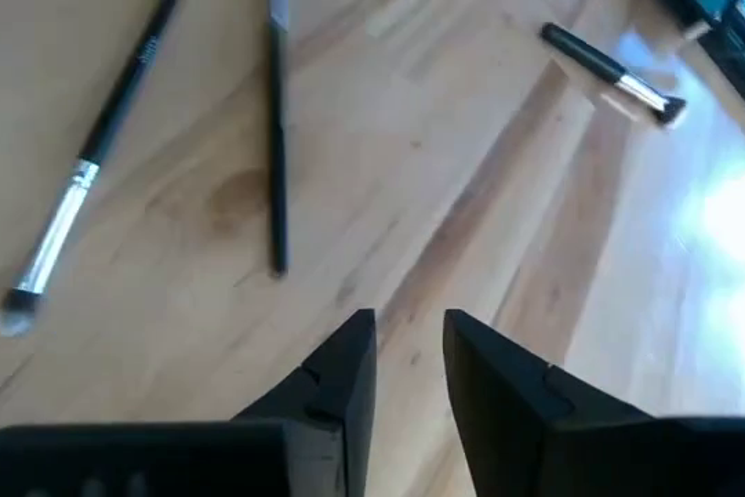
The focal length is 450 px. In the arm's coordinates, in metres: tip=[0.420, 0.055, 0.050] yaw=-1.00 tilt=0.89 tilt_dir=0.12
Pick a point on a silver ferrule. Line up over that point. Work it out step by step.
Silver ferrule: at (36, 276)
Spot straight below the gripper: (325, 360)
Error right in the picture ≈ -0.087 m
Error up in the picture ≈ 0.014 m
Picture right, in the arm's axes = (cos(yaw), sin(yaw)) = (cos(-1.00), sin(-1.00)) = (0.540, -0.841)
Picture up, in the arm's axes = (-sin(yaw), cos(yaw)) = (0.841, 0.540)
Move = error right × picture right + error up × picture up = -0.087 × (0.540, -0.841) + 0.014 × (0.841, 0.540) = (-0.035, 0.081) m
New position = tip + move = (0.420, 0.055) + (-0.035, 0.081) = (0.385, 0.136) m
Distance to move = √((-0.035)² + 0.081²) = 0.088 m
Lined up to begin with (within 0.02 m)? 0.088 ≥ 0.02, so no
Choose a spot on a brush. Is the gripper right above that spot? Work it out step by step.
Brush: at (667, 105)
Spot straight below the gripper: (325, 360)
Error right in the picture ≈ 0.255 m
Error up in the picture ≈ 0.205 m
Picture right, in the arm's axes = (cos(yaw), sin(yaw)) = (cos(-1.00), sin(-1.00)) = (0.540, -0.841)
Picture up, in the arm's axes = (-sin(yaw), cos(yaw)) = (0.841, 0.540)
Move = error right × picture right + error up × picture up = 0.255 × (0.540, -0.841) + 0.205 × (0.841, 0.540) = (0.310, -0.104) m
New position = tip + move = (0.420, 0.055) + (0.310, -0.104) = (0.730, -0.049) m
Distance to move = √(0.310² + (-0.104)²) = 0.327 m
Lined up (within 0.02 m)? 0.327 ≥ 0.02, so no
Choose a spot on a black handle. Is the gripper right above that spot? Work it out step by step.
Black handle: at (603, 66)
Spot straight below the gripper: (325, 360)
Error right in the picture ≈ 0.188 m
Error up in the picture ≈ 0.212 m
Picture right, in the arm's axes = (cos(yaw), sin(yaw)) = (cos(-1.00), sin(-1.00)) = (0.540, -0.841)
Picture up, in the arm's axes = (-sin(yaw), cos(yaw)) = (0.841, 0.540)
Move = error right × picture right + error up × picture up = 0.188 × (0.540, -0.841) + 0.212 × (0.841, 0.540) = (0.280, -0.044) m
New position = tip + move = (0.420, 0.055) + (0.280, -0.044) = (0.700, 0.011) m
Distance to move = √(0.280² + (-0.044)²) = 0.283 m
Lined up (within 0.02 m)? 0.283 ≥ 0.02, so no
